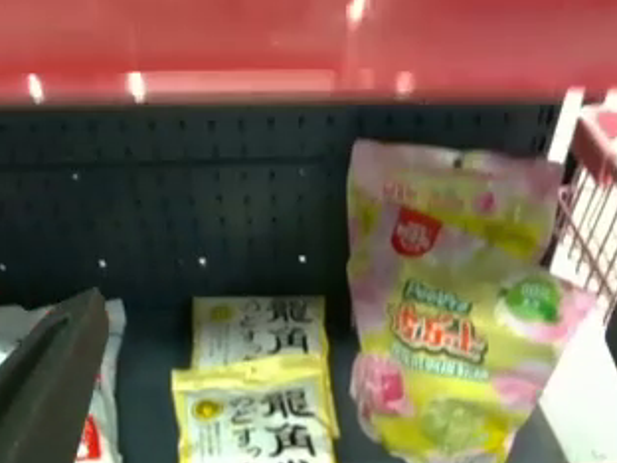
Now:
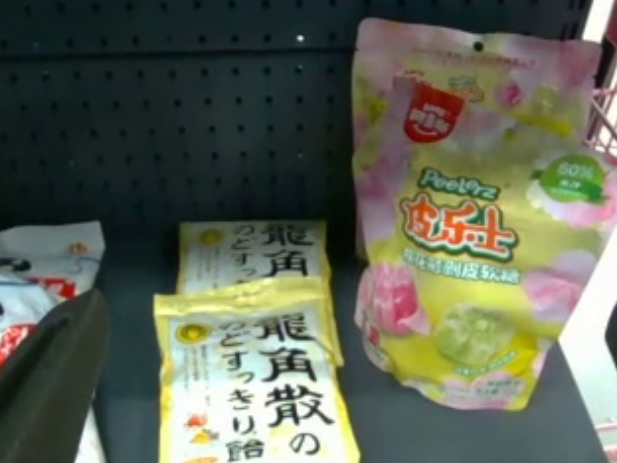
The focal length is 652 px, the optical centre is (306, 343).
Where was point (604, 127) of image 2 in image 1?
[569, 227]
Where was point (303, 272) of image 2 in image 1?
[304, 348]
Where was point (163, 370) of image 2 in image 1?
[181, 443]
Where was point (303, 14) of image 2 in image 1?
[304, 130]
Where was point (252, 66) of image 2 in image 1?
[258, 171]
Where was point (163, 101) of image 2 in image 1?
[180, 200]
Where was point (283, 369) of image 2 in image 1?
[287, 444]
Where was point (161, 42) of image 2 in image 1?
[179, 153]
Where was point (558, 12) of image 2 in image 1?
[529, 127]
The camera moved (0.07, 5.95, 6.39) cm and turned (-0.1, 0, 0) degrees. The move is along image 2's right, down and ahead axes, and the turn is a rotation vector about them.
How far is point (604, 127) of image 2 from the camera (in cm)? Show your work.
Same point in image 1: (569, 227)
Lens distortion: small
With the camera's turn undone = (569, 227) rotated by (0.1, 0, 0) degrees = (569, 226)
Parallax in y = 226 − 127 = 99 px
Pixels from centre = 226 − 343 = -117 px
Depth = (focal length × move down − pixels from centre × move ahead) / parallax = (652 × 5.95 − (-117) × 6.39) / 99 = (3879.4 − (-747.63)) / 99 = 4627.03 / 99 = 46.7 cm
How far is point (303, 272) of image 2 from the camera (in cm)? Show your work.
Same point in image 1: (304, 348)
Lens distortion: small
With the camera's turn undone = (304, 348) rotated by (0.1, 0, 0) degrees = (304, 347)
Parallax in y = 347 − 272 = 75 px
Pixels from centre = 347 − 343 = 4 px
Depth = (focal length × move down − pixels from centre × move ahead) / parallax = (652 × 5.95 − 4 × 6.39) / 75 = (3879.4 − 25.56) / 75 = 3853.84 / 75 = 51.4 cm
